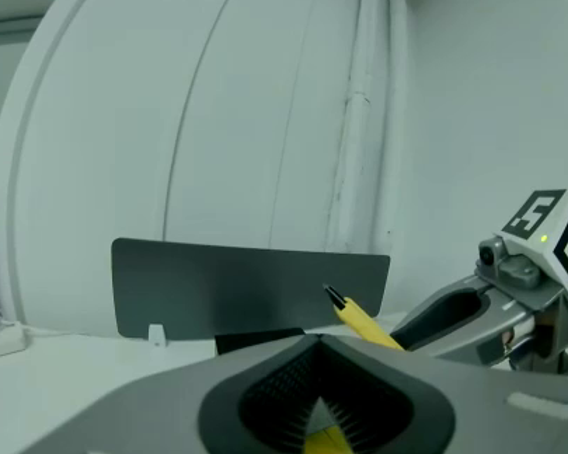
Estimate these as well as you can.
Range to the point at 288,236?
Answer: 67.9 centimeters
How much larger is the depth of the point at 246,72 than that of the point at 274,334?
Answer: 12.9 centimeters
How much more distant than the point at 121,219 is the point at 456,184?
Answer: 17.4 centimeters
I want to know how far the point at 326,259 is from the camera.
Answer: 58.6 centimeters
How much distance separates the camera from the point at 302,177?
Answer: 67.6 centimeters
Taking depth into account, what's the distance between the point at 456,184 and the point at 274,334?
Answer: 85.6 centimeters
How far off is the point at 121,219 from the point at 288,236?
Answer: 47.7 centimeters
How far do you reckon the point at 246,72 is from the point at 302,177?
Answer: 37.8 centimeters
